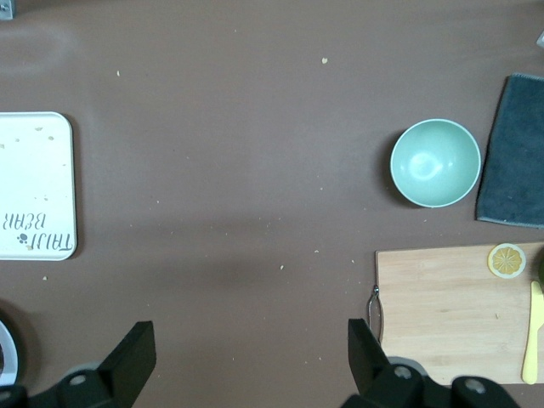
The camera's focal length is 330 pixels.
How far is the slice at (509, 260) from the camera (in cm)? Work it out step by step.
Physical size ≈ 6.0 cm
Edges: (488, 260), (525, 260)
Apparent size = 525 - 488 = 37 px
Depth = focal length × physical size / apparent size = 330 × 6.0 / 37 = 53.5 cm
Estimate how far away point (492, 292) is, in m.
0.54
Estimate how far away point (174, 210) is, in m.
0.58
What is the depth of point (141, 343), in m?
0.13
